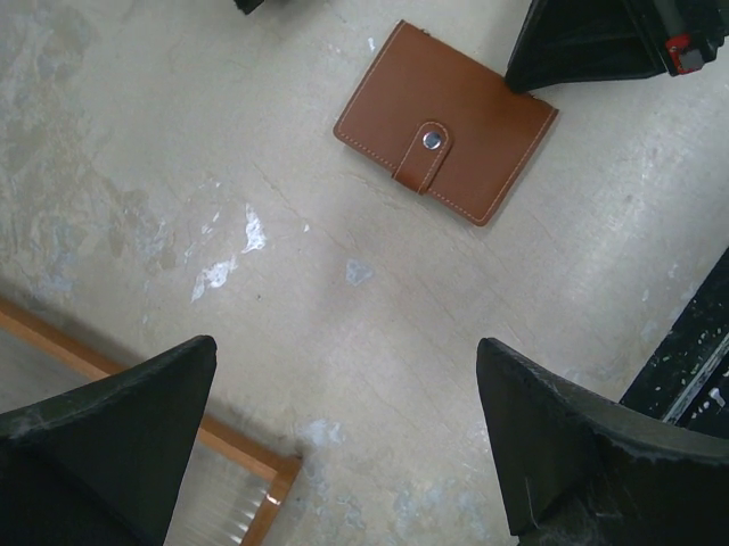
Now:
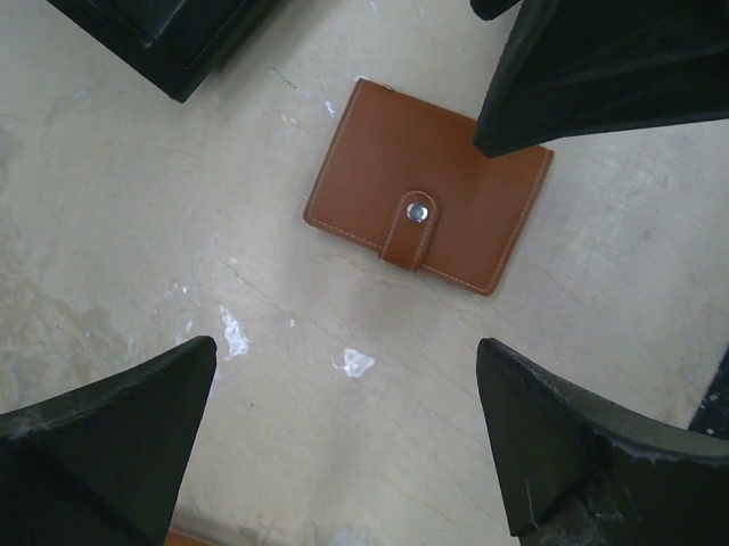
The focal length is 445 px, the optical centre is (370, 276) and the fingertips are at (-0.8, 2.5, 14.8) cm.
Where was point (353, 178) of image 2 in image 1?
[381, 104]
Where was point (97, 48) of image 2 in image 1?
out of view
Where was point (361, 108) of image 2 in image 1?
[398, 45]
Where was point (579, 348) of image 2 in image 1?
[553, 290]
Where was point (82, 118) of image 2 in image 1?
[155, 21]
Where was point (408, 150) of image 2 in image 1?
[432, 87]
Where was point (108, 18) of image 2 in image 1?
out of view
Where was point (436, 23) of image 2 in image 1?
out of view
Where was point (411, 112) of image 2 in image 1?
[441, 55]
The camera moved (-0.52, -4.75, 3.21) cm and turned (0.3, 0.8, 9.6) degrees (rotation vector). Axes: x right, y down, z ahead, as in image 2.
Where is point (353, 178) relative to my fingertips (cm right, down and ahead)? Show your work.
Match in image 1: (381, 104)
Lens distortion: small
With the camera's turn undone = (381, 104) rotated by (-0.3, -0.8, -9.6) degrees = (346, 108)
Parallax in y = 108 − 178 = -70 px
Pixels from centre = 108 − 276 = -168 px
Depth = (focal length × move down − pixels from centre × move ahead) / parallax = (445 × (-4.75) − (-168) × 3.21) / (-70) = (-2113.75 − (-539.28)) / (-70) = -1574.47 / (-70) = 22.5 cm
Right of the camera = (x − centre x) × depth / focal length = (353 − 370) × 22.5 / 445 = -0.9 cm
Down from the camera = (y − centre y) × depth / focal length = (178 − 276) × 22.5 / 445 = -5.0 cm
Offset = (right, down, depth) − fingertips = (-0.9, -5.0, 22.5) − (-0.8, 2.5, 14.8) = (-0.1, -7.5, 7.7) cm
If I closed now, would that point be between the fingertips? no
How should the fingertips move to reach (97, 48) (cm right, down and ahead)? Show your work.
Match in image 1: out of view, so can't triangulate
Estimated depth ≈ 24.0 cm
Right of the camera ≈ -15.0 cm
Down from the camera ≈ -12.5 cm
Offset = (right, down, depth) − fingertips = (-15.0, -12.5, 24.0) − (-0.8, 2.5, 14.8) = (-14.2, -15.0, 9.2) cm
If I closed now, would that point be between the fingertips? no
